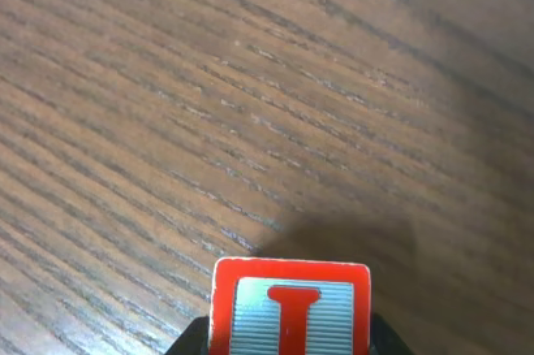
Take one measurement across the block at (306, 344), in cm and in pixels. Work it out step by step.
Real span ≈ 2.9 cm
Edges: (208, 338), (367, 348)
Span in pixels = √((367 - 208)² + (348 - 338)²) = 159 px
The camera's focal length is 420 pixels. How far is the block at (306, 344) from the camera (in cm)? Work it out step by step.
Depth = focal length · real span / span in pixels = 420 · 2.9 / 159 = 7.7 cm
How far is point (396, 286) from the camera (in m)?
0.11
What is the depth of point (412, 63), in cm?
12.0
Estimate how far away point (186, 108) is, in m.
0.12
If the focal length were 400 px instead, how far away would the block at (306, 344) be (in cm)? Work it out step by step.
Depth = focal length · real span / span in pixels = 400 · 2.9 / 159 = 7.3 cm
